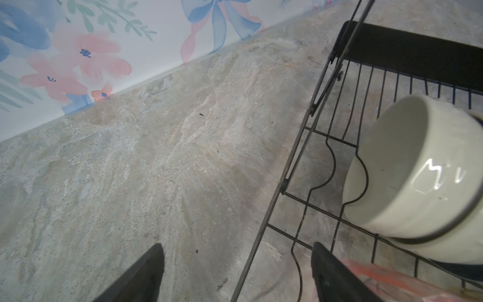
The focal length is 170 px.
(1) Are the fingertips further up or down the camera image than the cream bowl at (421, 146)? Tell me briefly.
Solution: In the camera image, the fingertips appear further down.
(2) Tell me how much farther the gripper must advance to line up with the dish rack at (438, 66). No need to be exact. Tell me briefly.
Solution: The dish rack: 6 inches.
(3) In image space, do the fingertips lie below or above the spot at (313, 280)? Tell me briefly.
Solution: In the shot, the fingertips are above the spot at (313, 280).
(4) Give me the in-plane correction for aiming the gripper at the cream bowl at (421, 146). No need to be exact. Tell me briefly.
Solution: Just 5 inches to the right and 2 inches up.
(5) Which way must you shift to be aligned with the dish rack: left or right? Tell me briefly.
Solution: Going by the photo, right.
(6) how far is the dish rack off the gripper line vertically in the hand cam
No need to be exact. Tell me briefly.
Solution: Move 3 inches up.
